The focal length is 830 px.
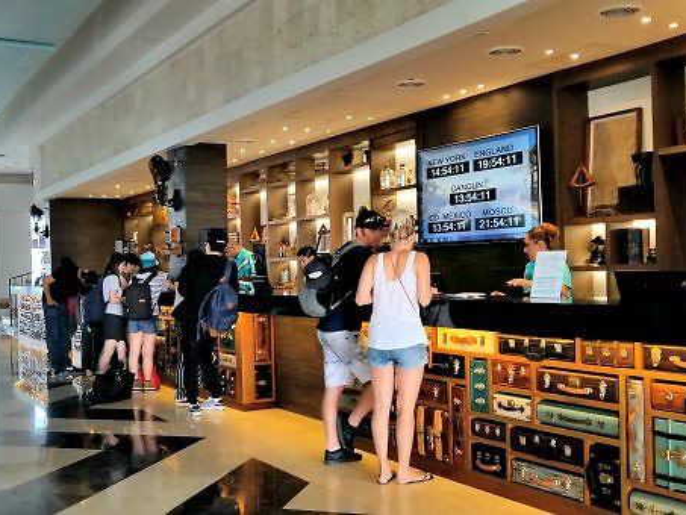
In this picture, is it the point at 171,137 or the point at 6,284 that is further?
the point at 6,284

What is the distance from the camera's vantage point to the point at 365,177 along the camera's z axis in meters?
10.6

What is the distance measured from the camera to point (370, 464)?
5.14m

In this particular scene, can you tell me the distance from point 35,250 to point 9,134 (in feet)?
28.8

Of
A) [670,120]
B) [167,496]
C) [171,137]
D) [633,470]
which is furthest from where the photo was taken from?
[171,137]

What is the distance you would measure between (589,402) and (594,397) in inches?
1.5

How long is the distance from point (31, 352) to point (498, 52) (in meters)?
10.1

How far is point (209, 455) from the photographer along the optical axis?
550cm

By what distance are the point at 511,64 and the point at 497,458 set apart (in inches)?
144

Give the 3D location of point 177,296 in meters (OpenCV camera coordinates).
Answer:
(-1.54, 0.36, 7.67)

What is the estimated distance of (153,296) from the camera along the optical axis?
8488 mm

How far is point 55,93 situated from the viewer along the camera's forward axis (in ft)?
41.5

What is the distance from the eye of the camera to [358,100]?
7945 mm

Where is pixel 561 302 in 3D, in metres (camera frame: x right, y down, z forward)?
(1.07, 0.22, 4.13)

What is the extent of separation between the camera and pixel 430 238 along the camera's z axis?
8936mm

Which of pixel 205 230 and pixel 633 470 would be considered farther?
pixel 205 230

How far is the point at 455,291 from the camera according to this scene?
8.91m

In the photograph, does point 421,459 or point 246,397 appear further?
point 246,397

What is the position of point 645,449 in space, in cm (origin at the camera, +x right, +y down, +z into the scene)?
(131, 83, 365)

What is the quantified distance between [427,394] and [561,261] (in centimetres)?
107

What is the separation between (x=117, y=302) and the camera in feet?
28.0

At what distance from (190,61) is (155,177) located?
68.7 inches

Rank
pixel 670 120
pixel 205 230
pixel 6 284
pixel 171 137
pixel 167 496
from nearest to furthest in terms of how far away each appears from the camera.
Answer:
1. pixel 167 496
2. pixel 670 120
3. pixel 205 230
4. pixel 171 137
5. pixel 6 284
